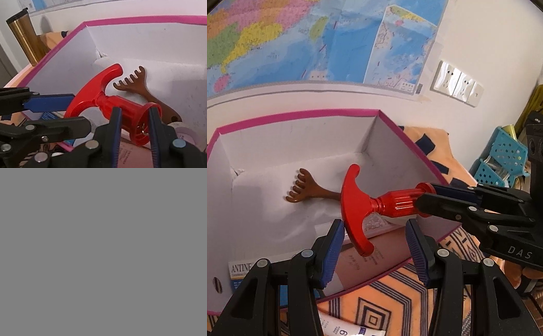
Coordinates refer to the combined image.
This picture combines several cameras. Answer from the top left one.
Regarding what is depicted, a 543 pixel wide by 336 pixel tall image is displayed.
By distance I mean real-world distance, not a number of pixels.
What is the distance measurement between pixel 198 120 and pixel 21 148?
0.732ft

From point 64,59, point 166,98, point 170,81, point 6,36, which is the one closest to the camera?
point 166,98

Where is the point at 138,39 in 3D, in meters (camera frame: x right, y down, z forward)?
(0.069, -0.089, 0.316)

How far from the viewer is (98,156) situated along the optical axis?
7.8 centimetres

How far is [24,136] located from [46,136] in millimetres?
17

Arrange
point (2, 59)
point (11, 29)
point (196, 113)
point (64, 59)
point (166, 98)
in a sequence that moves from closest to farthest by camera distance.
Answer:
point (196, 113)
point (166, 98)
point (64, 59)
point (11, 29)
point (2, 59)

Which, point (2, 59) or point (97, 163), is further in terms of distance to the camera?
point (2, 59)

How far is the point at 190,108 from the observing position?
0.752 feet

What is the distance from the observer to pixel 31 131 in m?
0.108

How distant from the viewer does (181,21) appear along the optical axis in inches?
9.28

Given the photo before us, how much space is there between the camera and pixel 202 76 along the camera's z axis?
258 mm

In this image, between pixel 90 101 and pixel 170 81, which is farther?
pixel 170 81

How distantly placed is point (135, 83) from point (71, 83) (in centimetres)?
14.9

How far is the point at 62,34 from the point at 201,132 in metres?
0.475

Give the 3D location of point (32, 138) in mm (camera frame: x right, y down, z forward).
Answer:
(-51, 39, 107)

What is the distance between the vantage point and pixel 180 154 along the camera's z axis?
69 millimetres

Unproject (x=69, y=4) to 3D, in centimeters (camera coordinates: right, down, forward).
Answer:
(-11.1, -23.6, 45.9)

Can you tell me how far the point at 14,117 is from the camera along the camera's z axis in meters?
0.389

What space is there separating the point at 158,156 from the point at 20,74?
0.597 m

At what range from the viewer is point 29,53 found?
0.545m

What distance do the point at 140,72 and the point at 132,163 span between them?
0.170 meters

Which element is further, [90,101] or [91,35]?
[91,35]

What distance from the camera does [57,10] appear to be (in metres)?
0.517
